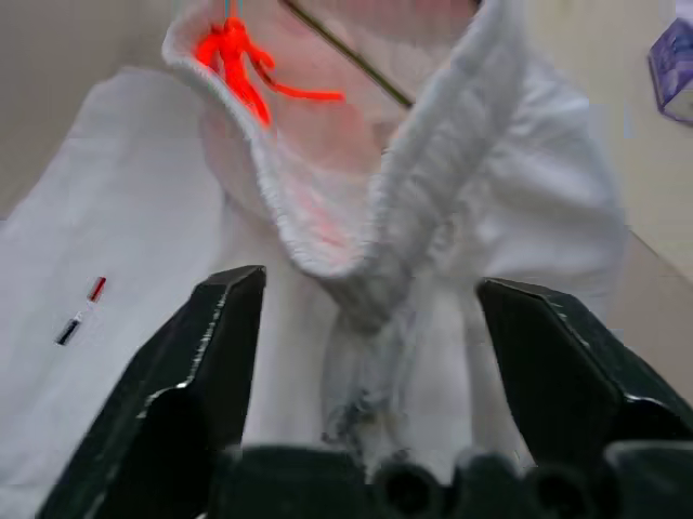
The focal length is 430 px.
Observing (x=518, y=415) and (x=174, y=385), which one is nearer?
(x=174, y=385)

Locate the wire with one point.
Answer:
(363, 66)

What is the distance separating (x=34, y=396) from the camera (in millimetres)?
161

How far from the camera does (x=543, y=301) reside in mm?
76

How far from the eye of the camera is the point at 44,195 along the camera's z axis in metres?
0.211

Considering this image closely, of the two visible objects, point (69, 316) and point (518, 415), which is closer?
point (518, 415)

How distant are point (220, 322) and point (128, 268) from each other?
15.8 centimetres

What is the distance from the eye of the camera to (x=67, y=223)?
20.6 cm

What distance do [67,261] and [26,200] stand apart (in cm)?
4.2

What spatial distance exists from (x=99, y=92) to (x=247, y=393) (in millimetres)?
248

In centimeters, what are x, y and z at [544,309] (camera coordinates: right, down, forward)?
(3.5, 0.9, 7.4)

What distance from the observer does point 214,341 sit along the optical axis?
0.064 metres

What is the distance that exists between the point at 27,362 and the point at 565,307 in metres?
0.192

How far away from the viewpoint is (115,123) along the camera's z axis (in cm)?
24.5

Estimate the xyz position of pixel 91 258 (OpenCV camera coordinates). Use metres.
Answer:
(-0.120, 0.000, 0.200)

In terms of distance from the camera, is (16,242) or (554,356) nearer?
(554,356)

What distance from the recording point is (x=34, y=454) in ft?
0.497

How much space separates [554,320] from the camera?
2.78 inches
